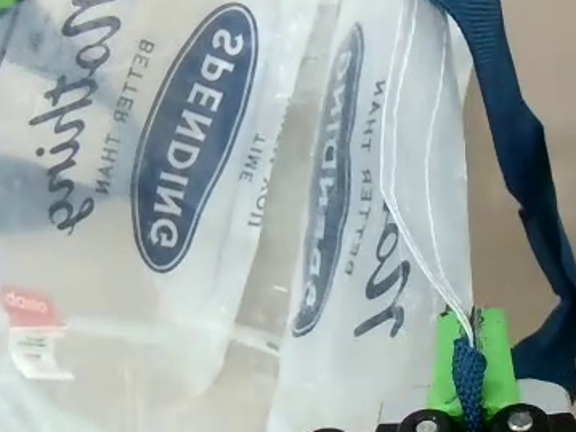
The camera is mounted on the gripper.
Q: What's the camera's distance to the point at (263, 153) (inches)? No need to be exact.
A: Approx. 10 in.
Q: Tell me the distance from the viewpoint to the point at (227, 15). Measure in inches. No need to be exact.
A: Approx. 10 in.
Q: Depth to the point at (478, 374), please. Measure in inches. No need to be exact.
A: Approx. 4 in.
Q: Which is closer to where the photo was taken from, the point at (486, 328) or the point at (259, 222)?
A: The point at (486, 328).
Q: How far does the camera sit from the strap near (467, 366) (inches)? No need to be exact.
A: Approx. 5 in.
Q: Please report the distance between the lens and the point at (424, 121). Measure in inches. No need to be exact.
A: Approx. 5 in.
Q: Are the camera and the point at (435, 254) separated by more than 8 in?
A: No.
